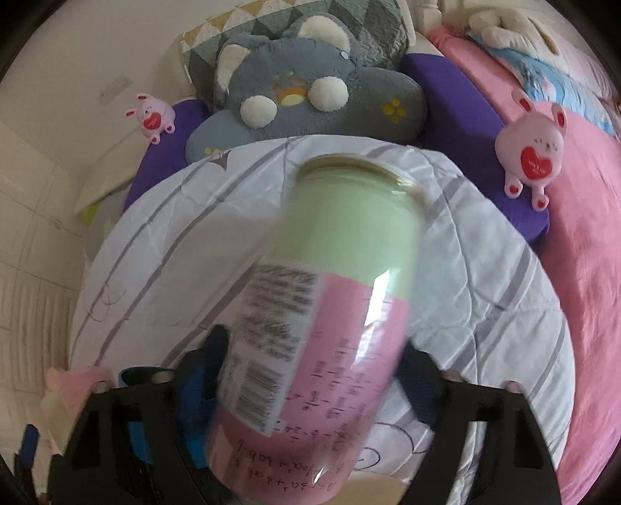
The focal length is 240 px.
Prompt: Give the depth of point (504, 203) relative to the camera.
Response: 24.6 cm

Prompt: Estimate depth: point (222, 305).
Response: 14.8 cm

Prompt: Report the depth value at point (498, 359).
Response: 9.4 cm

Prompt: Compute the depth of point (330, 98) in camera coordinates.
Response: 44.9 cm

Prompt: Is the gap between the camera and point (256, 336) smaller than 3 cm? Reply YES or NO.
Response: NO

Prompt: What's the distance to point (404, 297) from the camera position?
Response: 7.9 cm

